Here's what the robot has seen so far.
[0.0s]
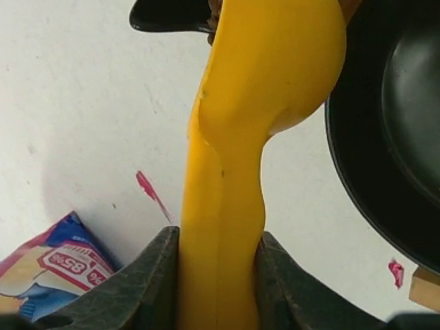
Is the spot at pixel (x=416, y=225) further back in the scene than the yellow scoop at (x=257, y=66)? yes
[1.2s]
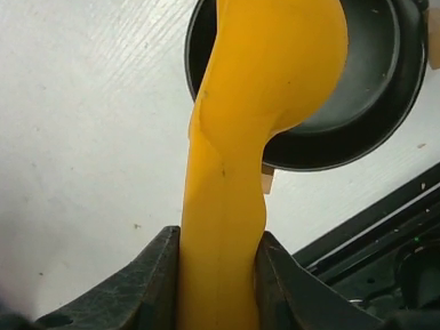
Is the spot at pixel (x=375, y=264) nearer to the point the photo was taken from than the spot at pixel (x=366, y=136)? no
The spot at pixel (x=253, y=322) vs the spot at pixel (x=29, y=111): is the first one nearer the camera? yes
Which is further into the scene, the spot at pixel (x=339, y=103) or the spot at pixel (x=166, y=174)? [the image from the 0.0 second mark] Looks like the spot at pixel (x=166, y=174).
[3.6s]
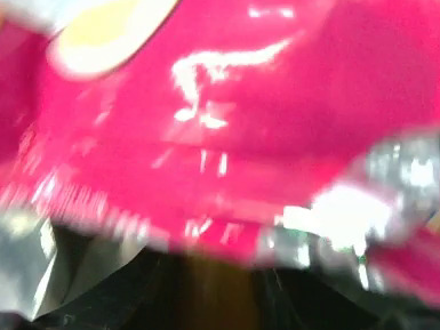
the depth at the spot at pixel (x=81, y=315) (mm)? I'd say 74 mm.
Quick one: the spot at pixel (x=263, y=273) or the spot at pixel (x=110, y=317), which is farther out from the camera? That would be the spot at pixel (x=263, y=273).
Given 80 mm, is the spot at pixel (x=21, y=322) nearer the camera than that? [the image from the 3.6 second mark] yes
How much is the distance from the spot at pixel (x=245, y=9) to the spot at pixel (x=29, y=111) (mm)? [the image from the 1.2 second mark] About 274 mm apart.
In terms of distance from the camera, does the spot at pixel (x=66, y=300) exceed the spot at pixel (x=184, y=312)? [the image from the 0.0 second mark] yes
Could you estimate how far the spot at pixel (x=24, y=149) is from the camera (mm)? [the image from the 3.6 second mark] Somewhere near 92 mm.
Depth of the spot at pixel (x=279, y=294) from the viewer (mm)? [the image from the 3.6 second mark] It's 88 mm away.
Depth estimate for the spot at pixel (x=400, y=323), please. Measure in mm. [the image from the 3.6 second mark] Close to 33 mm.
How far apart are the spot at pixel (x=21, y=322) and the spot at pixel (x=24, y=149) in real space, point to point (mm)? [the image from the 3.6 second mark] Estimated: 64 mm.
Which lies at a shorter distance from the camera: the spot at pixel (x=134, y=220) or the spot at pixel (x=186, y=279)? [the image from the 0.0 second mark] The spot at pixel (x=186, y=279), by the look of it.
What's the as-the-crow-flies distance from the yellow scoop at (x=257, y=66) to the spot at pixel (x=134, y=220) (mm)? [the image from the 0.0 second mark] 343 mm or so.
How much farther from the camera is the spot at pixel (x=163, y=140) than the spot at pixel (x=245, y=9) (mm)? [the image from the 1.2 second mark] The gap is 213 mm.
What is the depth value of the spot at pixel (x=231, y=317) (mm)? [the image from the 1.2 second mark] Around 113 mm.
